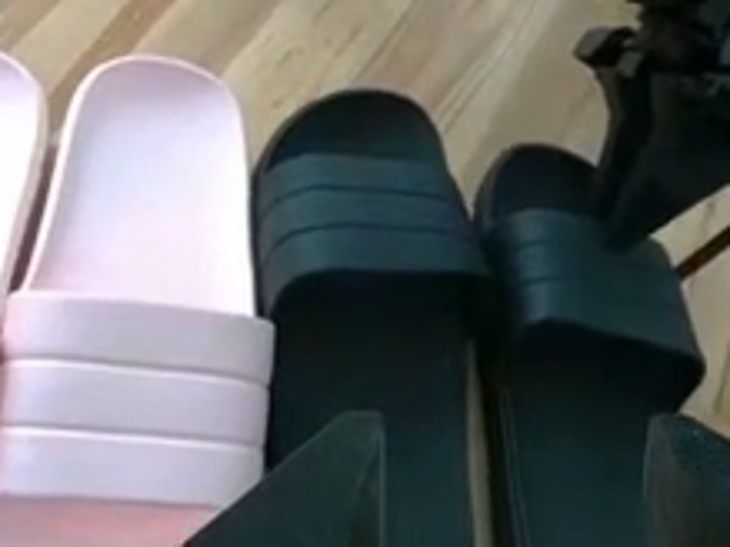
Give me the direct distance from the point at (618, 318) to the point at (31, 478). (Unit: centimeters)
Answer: 24 cm
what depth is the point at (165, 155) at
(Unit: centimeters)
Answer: Close to 45 cm.
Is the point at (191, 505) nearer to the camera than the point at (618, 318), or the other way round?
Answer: The point at (191, 505) is in front.
